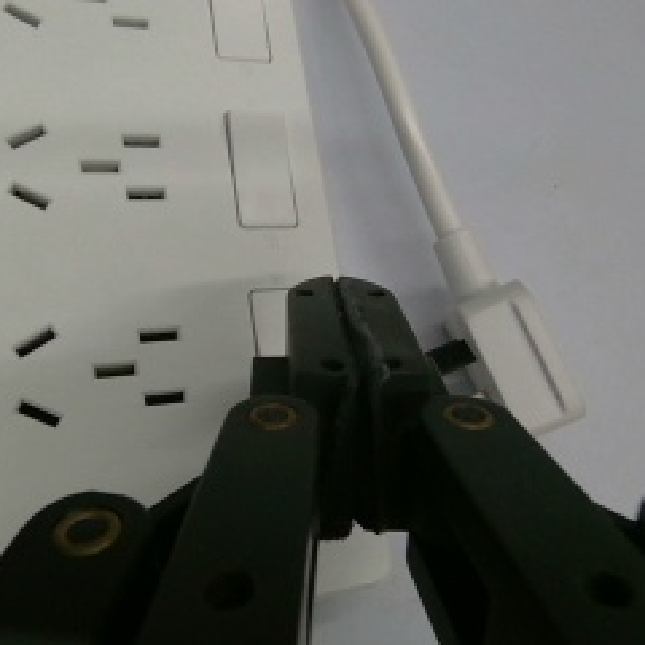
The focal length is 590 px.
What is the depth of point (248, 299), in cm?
12.6
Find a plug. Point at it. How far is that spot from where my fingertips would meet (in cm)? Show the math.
Where the fingertips would meet: pixel (347, 333), depth ≈ 11.2 cm
Plug: pixel (520, 374), depth ≈ 13.2 cm
Ahead = object depth - fingertip depth = 13.2 - 11.2 = 2.0 cm
Right of the fingertips ≈ 4.1 cm
Down from the fingertips ≈ 1.0 cm
Total distance = sqrt(ahead^2 + right^2 + down^2) = sqrt(2.0^2 + 4.1^2 + 1.0^2) = 4.7 cm
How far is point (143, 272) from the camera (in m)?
0.121
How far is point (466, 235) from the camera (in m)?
0.145
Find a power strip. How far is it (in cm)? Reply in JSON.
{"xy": [127, 227], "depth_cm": 12.3}
